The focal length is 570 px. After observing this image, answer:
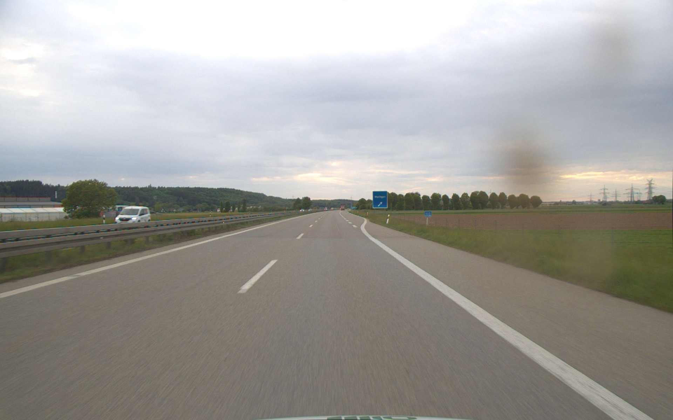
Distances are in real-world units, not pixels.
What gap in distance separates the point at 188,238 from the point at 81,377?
2254 cm

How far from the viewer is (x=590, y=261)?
42.1ft

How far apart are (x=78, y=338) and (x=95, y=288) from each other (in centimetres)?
413

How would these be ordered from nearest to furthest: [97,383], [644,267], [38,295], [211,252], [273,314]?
[97,383] < [273,314] < [38,295] < [644,267] < [211,252]

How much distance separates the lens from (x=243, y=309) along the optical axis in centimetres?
845

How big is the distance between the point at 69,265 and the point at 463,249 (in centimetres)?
1407

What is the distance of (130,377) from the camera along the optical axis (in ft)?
16.8

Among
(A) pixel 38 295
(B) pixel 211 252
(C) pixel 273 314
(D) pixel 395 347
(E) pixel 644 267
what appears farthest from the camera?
(B) pixel 211 252

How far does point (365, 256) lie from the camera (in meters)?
18.1

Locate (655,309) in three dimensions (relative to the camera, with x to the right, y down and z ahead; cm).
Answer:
(489, 154, 884)

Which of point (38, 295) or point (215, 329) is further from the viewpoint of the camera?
point (38, 295)

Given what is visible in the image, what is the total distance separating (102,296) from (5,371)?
4.42m

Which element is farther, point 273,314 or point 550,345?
point 273,314

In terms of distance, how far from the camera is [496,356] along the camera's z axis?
590 cm

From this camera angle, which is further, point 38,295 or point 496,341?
point 38,295

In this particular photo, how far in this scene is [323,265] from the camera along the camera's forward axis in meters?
15.2

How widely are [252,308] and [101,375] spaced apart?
354 cm

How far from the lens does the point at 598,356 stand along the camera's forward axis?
5.97 meters

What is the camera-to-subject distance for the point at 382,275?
12.9m

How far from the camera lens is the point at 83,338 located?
21.5ft

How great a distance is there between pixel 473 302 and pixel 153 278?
677 cm

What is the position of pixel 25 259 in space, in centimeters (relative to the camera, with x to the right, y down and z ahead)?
(-800, 128, 1429)

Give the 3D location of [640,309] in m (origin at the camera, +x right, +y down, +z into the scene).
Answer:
(4.65, 1.53, 8.83)
